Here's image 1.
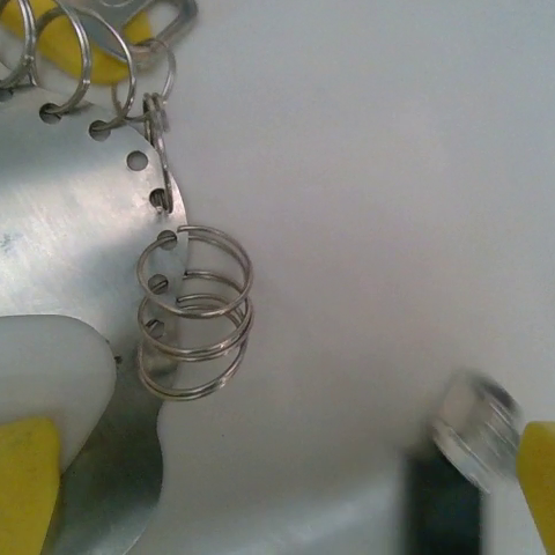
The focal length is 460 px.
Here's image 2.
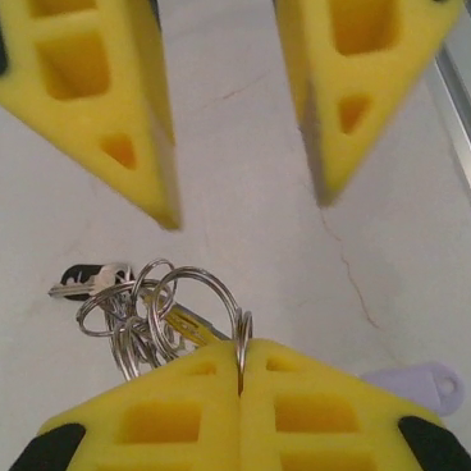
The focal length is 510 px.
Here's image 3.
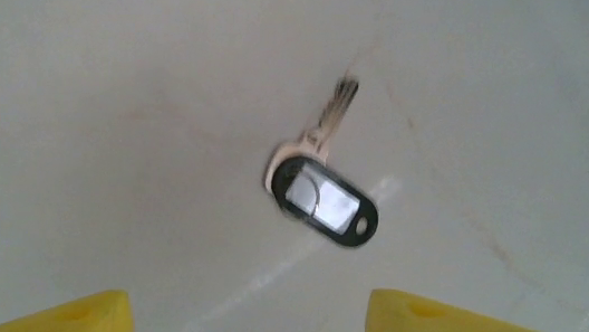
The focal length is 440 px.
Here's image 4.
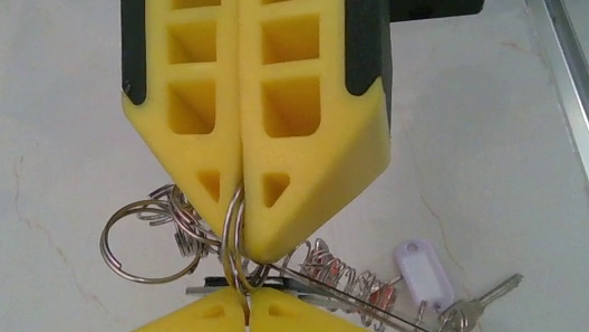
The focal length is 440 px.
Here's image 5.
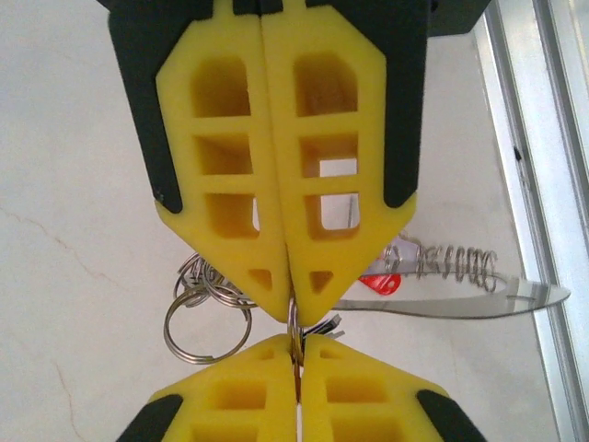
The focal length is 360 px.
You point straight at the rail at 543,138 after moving 0.164 metres to the right and 0.017 metres up.
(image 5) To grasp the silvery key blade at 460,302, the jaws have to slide right.
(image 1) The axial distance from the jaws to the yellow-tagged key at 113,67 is 0.036 metres.
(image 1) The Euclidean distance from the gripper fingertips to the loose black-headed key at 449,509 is 0.052 metres.
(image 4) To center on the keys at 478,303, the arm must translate right.
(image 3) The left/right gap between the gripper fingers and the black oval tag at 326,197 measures 0.030 metres to the right.
